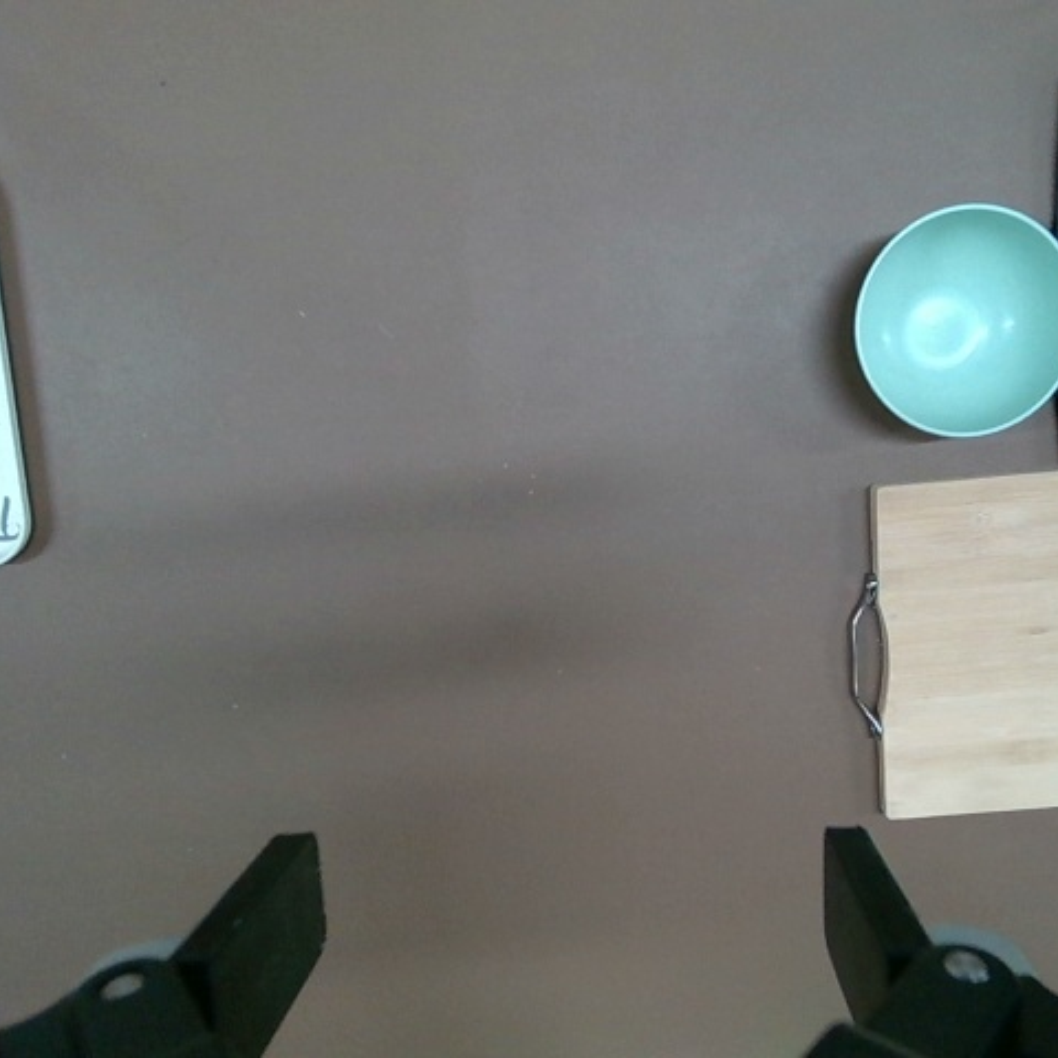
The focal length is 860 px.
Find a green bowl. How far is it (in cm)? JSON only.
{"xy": [970, 298], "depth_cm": 53.1}
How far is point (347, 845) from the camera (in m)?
0.615
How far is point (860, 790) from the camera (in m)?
0.601
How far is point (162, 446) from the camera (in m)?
0.568
